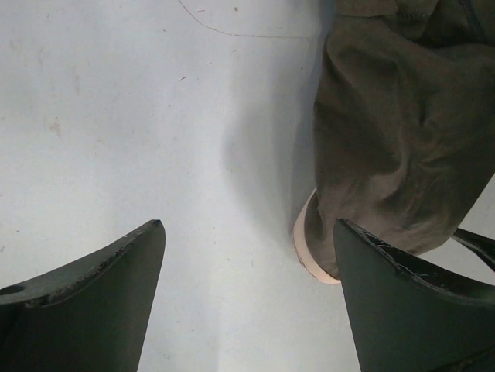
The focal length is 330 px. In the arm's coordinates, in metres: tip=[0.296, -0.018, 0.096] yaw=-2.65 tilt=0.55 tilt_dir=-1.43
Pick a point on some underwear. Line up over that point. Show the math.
Underwear: pixel (416, 116)
Where the gripper would land: (223, 170)
Gap right in the image ≈ 0.116 m
Gap up in the image ≈ 0.038 m
Image right, in the arm's axes = (cos(yaw), sin(yaw)) = (cos(-2.65), sin(-2.65)) = (-0.882, -0.472)
Image up, in the arm's axes = (-sin(yaw), cos(yaw)) = (0.472, -0.882)
Move = gap right × image right + gap up × image up = 0.116 × (-0.882, -0.472) + 0.038 × (0.472, -0.882) = (-0.084, -0.088) m
Goal = tip + move = (0.296, -0.018) + (-0.084, -0.088) = (0.212, -0.106) m
Distance to move = √((-0.084)² + (-0.088)²) = 0.122 m
Lined up already (within 0.02 m)? 0.122 ≥ 0.02, so no
